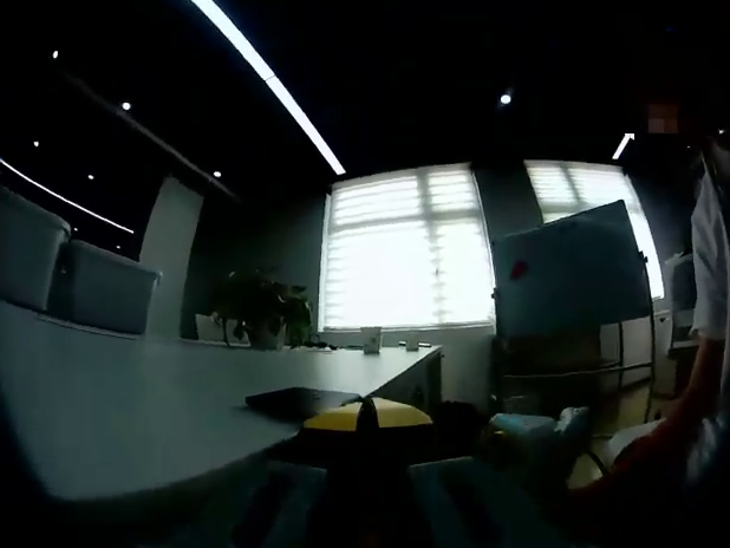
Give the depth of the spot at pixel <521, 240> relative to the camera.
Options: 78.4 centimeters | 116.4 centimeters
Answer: 116.4 centimeters
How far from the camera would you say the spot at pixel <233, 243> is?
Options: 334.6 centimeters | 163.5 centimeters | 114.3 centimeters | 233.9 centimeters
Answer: 334.6 centimeters
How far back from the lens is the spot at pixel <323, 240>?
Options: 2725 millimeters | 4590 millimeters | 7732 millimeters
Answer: 2725 millimeters
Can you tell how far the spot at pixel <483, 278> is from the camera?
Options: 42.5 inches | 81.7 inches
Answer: 81.7 inches
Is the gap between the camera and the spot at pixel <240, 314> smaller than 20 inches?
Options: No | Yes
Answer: No
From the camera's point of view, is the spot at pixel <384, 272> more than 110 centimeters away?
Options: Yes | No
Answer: Yes
